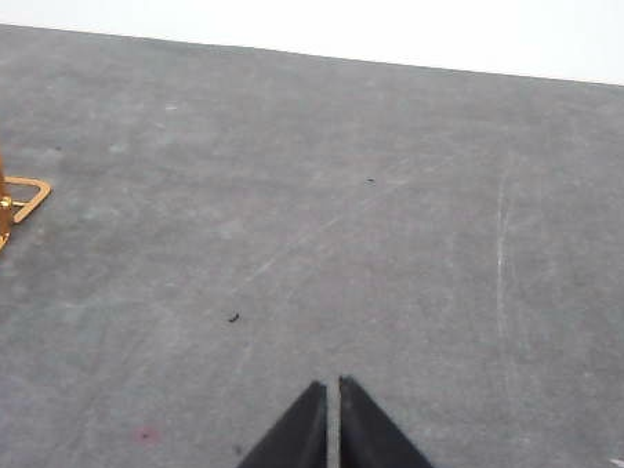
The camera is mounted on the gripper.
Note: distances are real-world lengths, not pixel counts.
**Quick check: how far is pixel (608, 112) from pixel (541, 21)? Tell me briefly.**
Roughly 12 centimeters.

**Between pixel (108, 463) and pixel (485, 385), how much farther out is the latter? Tell me briefly.**
Something like 5 centimeters.

**With pixel (304, 349) as zero, what's the depth of pixel (541, 21)? Answer in a sentence.**
My estimate is 36 centimeters.

**Camera distance of pixel (603, 383)? Answer in a sentence.**
That's 29 centimeters.

**I want to know how far pixel (609, 94) is from the camera. Answer in a sentence.**
Its depth is about 67 centimeters.

**Checking: how far is pixel (608, 112) from my camera right now? Answer in a sentence.**
It's about 62 centimeters away.

